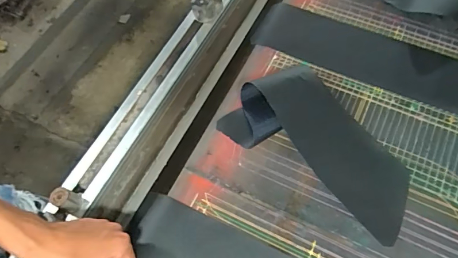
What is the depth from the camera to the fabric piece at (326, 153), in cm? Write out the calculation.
Opposite edges: (243, 84), (407, 199)
Physical size parallel to the image plane ≈ 28.0 cm
Size in the image = sqrt((407 - 243)^2 + (199 - 84)^2) = 200 px
Focal length ≈ 360 px
Depth = focal length * physical size / size in the image = 360 * 28.0 / 200 = 50.4 cm
